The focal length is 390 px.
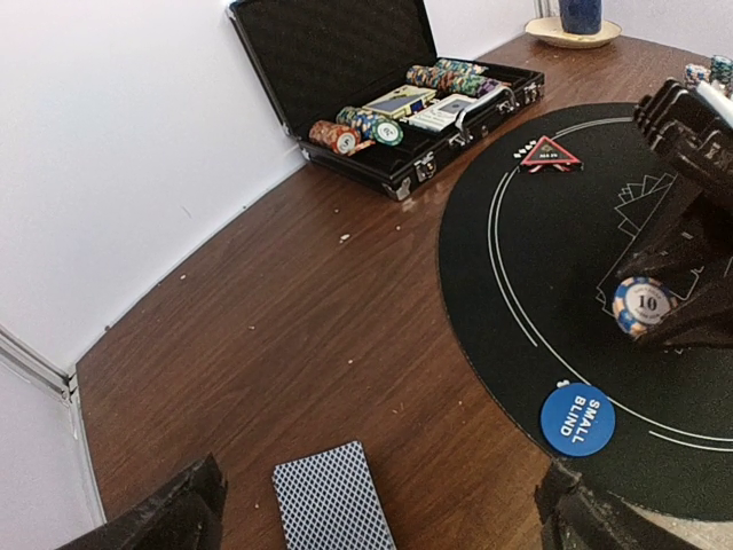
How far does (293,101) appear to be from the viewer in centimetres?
46.9

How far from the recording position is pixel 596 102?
1.387ft

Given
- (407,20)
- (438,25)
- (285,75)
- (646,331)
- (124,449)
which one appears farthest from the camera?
(438,25)

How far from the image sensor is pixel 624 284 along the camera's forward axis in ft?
0.614

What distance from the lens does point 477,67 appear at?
49.4 centimetres

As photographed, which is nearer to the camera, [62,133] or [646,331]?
[646,331]

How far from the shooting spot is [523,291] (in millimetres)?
280

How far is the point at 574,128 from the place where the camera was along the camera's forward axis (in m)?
0.393

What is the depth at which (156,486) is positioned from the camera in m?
0.260

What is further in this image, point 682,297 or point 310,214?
point 310,214

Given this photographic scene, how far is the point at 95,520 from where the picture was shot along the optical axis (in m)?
0.249

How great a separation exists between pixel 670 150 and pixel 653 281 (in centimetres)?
11.7

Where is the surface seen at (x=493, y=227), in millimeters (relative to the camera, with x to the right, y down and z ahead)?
(104, -53, 331)

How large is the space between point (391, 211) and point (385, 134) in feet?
0.411

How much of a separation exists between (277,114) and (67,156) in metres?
0.279

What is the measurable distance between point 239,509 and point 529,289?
0.889ft

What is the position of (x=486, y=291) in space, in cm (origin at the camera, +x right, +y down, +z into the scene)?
(8.5, 0.4, 29.1)

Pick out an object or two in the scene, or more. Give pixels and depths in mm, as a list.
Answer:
- deck (333, 496): 210 mm
- chip (641, 305): 177 mm
